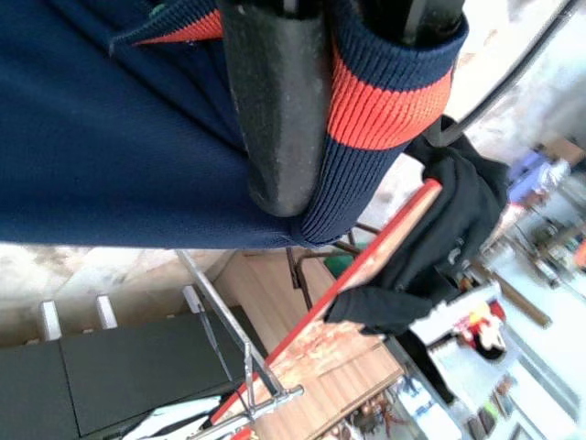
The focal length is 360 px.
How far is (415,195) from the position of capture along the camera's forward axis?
2.392 feet

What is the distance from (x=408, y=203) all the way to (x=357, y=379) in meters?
1.014

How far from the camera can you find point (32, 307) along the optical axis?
1235mm

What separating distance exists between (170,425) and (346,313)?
767 mm

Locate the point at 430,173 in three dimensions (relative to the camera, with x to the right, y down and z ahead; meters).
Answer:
(0.288, -0.110, 0.761)

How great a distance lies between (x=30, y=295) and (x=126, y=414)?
20.37 inches

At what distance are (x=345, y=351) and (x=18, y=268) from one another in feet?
3.556

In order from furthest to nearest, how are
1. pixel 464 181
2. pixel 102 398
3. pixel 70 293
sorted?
pixel 70 293 → pixel 102 398 → pixel 464 181

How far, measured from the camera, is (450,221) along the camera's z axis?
78.7 centimetres

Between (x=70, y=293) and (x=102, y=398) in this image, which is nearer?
(x=102, y=398)

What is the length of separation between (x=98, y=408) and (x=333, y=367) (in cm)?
79.2

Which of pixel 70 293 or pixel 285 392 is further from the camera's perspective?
pixel 70 293

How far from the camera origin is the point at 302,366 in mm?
1084

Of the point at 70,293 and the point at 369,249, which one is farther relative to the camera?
the point at 70,293

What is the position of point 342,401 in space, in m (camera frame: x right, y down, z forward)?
(0.187, 0.653, 1.361)

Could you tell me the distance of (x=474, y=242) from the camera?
839 millimetres

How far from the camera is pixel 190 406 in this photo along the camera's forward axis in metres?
1.175

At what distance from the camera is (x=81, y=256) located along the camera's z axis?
46.88 inches

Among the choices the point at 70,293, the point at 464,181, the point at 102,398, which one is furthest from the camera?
the point at 70,293

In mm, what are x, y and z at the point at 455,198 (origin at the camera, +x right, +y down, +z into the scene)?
(340, -59, 762)

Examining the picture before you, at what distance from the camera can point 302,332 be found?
0.879 meters

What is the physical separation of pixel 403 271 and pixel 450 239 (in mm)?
128

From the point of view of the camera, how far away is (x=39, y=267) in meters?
1.131
